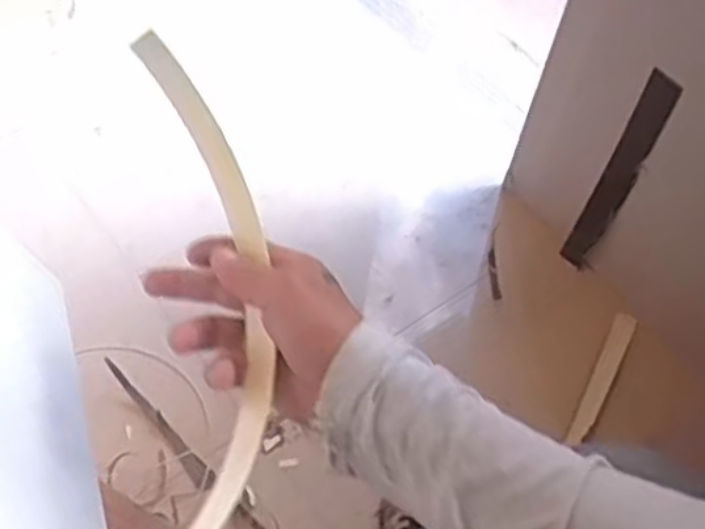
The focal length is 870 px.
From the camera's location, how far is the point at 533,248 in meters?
1.21

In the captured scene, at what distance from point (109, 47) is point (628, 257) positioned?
85.6 centimetres

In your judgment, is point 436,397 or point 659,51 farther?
point 659,51

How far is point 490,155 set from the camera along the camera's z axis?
4.246 ft

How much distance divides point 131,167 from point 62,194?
0.10 meters

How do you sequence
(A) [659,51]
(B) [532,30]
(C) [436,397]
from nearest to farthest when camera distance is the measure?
1. (C) [436,397]
2. (A) [659,51]
3. (B) [532,30]

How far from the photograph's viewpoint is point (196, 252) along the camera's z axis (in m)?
0.50

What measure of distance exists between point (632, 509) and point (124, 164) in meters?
0.99

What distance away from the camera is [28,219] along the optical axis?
1176 mm

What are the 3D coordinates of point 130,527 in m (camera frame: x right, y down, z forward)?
(-0.209, 0.247, 0.816)

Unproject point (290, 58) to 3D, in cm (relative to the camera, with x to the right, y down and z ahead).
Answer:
(-10.2, -34.0, 142.4)

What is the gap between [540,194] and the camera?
47.71 inches

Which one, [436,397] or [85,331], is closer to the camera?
[436,397]

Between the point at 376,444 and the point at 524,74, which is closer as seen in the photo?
the point at 376,444

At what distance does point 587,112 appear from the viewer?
1.09m

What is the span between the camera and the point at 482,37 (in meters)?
1.50

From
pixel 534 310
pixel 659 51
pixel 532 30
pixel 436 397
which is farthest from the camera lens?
pixel 532 30

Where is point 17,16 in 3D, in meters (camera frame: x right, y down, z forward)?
(-0.558, -0.413, 1.426)

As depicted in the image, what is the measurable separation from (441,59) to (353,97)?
0.16 metres

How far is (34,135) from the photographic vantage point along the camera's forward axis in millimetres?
1265

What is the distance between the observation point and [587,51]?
3.467ft

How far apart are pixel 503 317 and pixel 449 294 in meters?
0.08

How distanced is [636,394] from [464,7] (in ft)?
2.62
